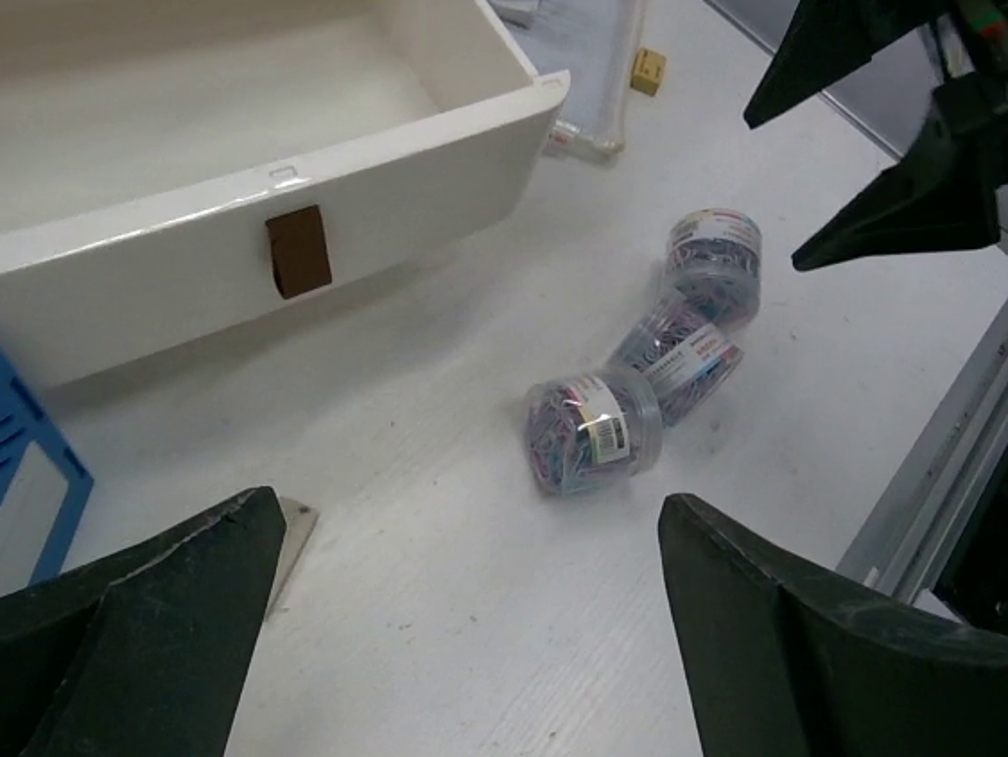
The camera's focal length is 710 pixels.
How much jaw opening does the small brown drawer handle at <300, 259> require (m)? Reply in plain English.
Width-wise, the small brown drawer handle at <300, 259> comes in at 0.021 meters.
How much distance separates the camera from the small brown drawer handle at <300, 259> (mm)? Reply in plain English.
The small brown drawer handle at <300, 259> has a depth from the camera of 267 millimeters.
